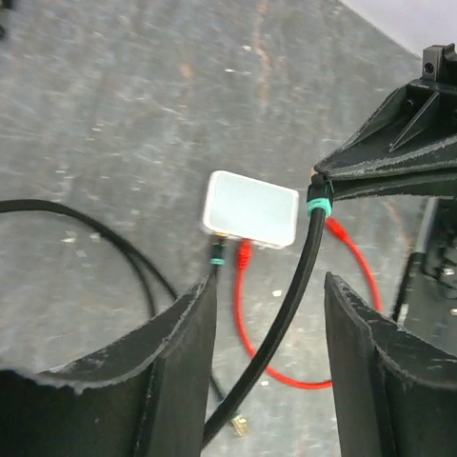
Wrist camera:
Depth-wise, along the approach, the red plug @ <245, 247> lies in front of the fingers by 197 mm.
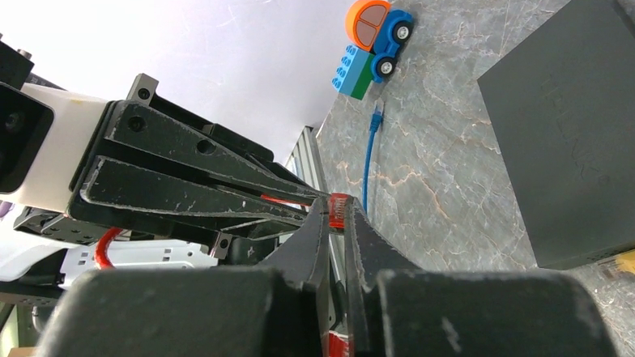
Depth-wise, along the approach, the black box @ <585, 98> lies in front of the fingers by 84 mm.
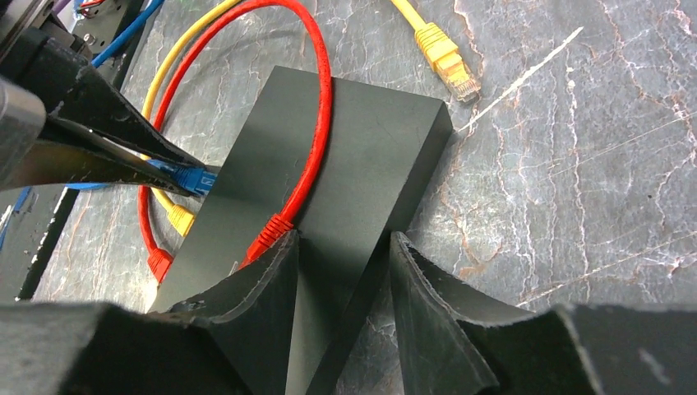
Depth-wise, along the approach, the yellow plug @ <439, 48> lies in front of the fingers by 82 mm.
